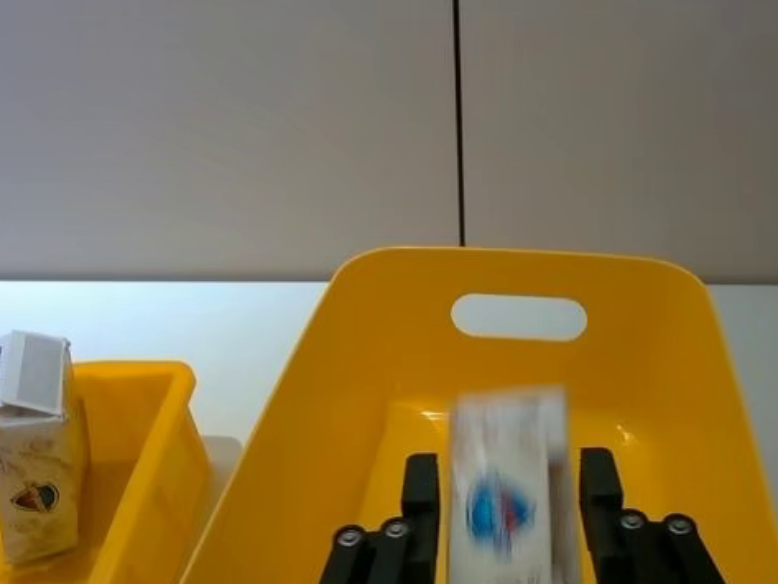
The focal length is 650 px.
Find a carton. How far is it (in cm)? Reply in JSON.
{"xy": [33, 446], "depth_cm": 29.5}
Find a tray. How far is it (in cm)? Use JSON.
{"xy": [153, 481], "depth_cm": 30.6}
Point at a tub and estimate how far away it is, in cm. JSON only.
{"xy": [285, 481], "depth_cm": 28.5}
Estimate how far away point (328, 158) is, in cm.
47.9
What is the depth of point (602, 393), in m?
0.42
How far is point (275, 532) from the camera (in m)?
0.28
